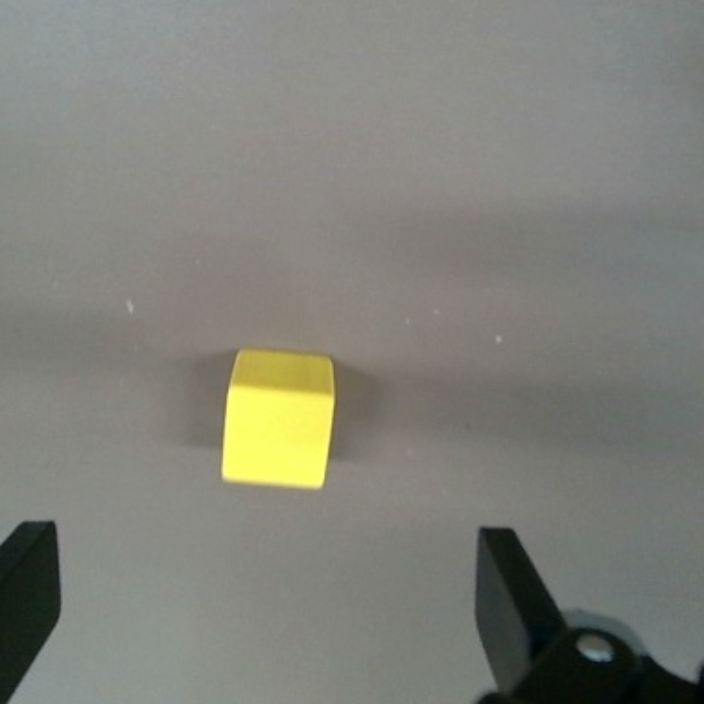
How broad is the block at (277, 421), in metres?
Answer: Just about 0.050 metres.
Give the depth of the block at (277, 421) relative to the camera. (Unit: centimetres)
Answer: That's 33.3 centimetres.
